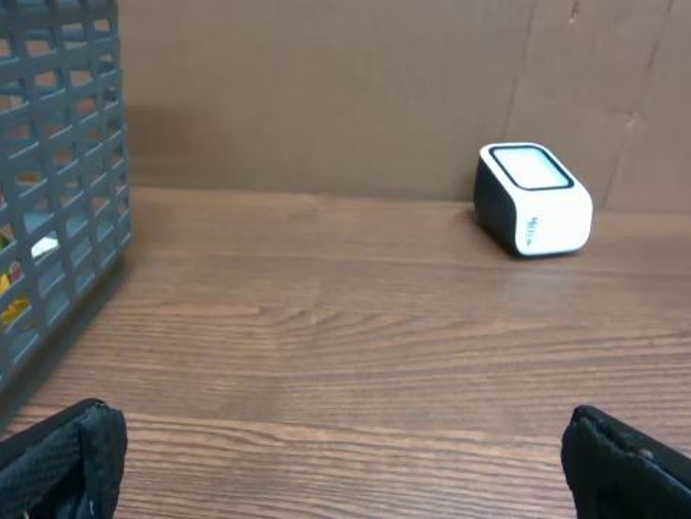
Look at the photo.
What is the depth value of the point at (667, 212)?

The depth is 24 inches.

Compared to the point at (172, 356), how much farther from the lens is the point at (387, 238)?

About 7 inches further away.

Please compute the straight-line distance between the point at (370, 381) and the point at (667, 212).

I get 20 inches.

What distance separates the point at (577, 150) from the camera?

23 inches, roughly.

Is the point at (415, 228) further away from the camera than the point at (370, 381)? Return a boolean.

true

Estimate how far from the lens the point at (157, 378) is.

13 inches, roughly.

